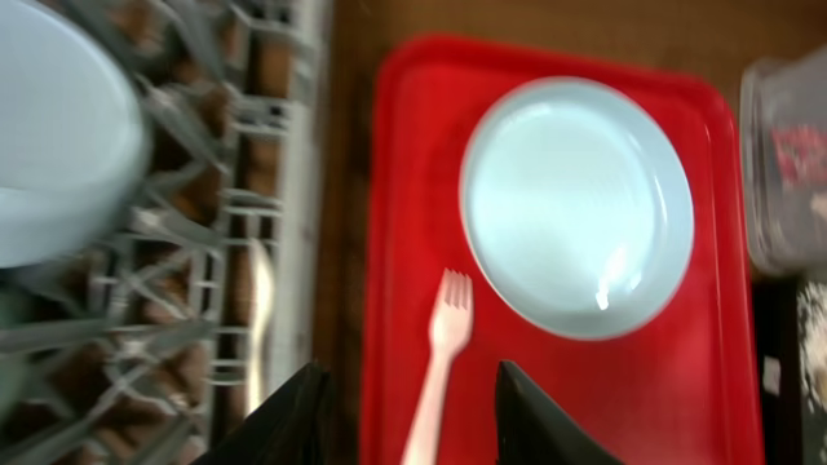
Q1. In this picture, the red tray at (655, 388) is left of the gripper or right?
A1. Right.

Q2. Left of the end effector or right of it, where's the white fork?
A2. Right.

Q3. From the tips of the fingers, how far forward along the approach axis is the red tray, in millimetres? No need to be exact.
A3. Roughly 160 millimeters.

